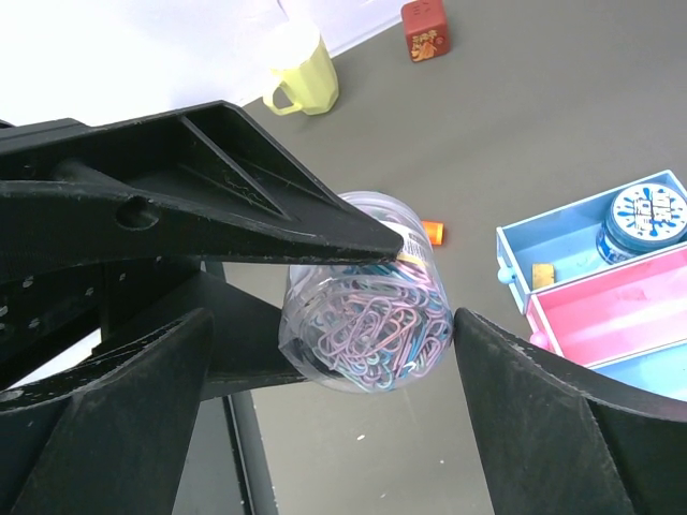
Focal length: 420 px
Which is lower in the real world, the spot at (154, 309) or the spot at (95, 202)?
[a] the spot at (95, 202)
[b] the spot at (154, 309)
[b] the spot at (154, 309)

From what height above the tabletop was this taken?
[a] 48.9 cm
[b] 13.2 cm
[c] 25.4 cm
[a] 48.9 cm

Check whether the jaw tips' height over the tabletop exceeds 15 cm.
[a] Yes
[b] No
[a] Yes

